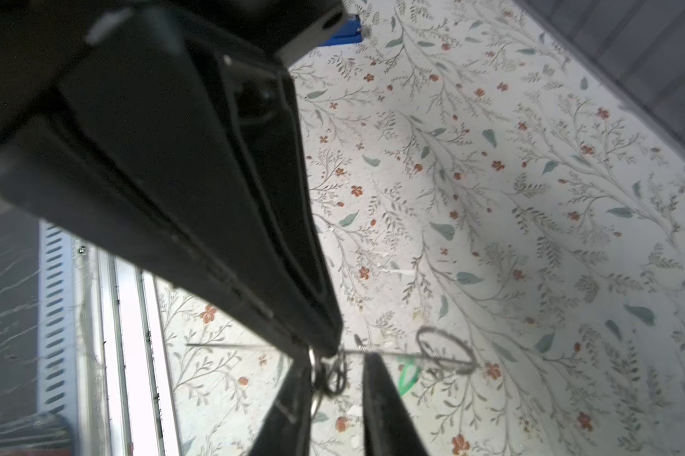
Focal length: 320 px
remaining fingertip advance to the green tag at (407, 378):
149 mm
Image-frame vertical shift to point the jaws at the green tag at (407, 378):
Down
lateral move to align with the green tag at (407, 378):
Right by 74 mm
